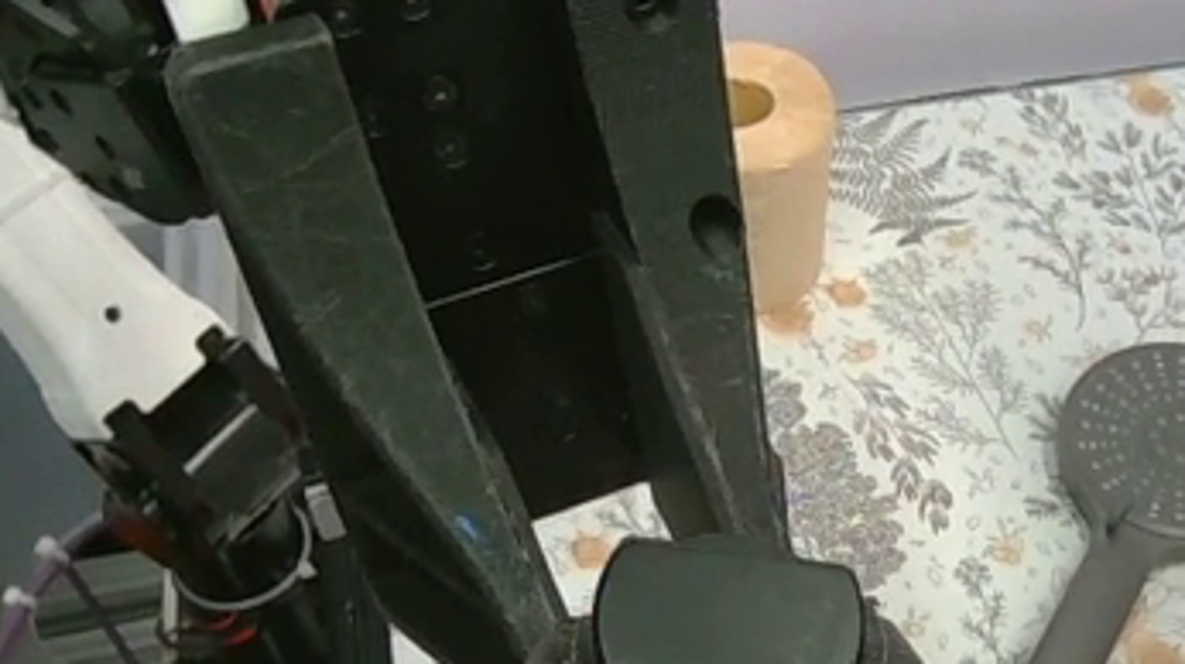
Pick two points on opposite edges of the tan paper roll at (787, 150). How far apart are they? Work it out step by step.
True span ≈ 13.4 cm
Edges: (775, 48), (804, 296)
Span in the image = sqrt((804 - 775)^2 + (296 - 48)^2) = 250 px
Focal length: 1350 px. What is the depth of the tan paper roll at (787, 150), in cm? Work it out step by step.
Depth = focal length * true span / span in the image = 1350 * 13.4 / 250 = 72.4 cm
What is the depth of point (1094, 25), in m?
0.92
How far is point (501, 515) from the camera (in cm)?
18.4
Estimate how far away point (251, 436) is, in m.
0.55
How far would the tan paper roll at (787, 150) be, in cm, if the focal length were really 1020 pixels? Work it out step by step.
Depth = focal length * true span / span in the image = 1020 * 13.4 / 250 = 54.7 cm
